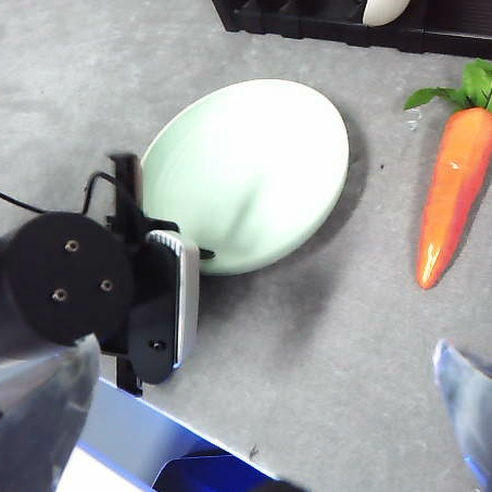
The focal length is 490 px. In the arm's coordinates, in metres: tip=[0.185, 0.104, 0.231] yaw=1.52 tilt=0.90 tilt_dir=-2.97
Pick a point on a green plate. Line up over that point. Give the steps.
Green plate: at (247, 175)
Where the gripper would land: (358, 456)
Gap right in the image ≈ -0.082 m
Gap up in the image ≈ 0.241 m
Image right, in the arm's axes = (cos(yaw), sin(yaw)) = (cos(1.52), sin(1.52)) = (0.051, 0.999)
Image up, in the arm's axes = (-sin(yaw), cos(yaw)) = (-0.999, 0.051)
Move = gap right × image right + gap up × image up = -0.082 × (0.051, 0.999) + 0.241 × (-0.999, 0.051) = (-0.245, -0.070) m
Target = tip + move = (0.185, 0.104) + (-0.245, -0.070) = (-0.060, 0.034) m
Distance to move = √((-0.245)² + (-0.070)²) = 0.255 m
Lined up before the move (within 0.02 m)? 0.255 ≥ 0.02, so no
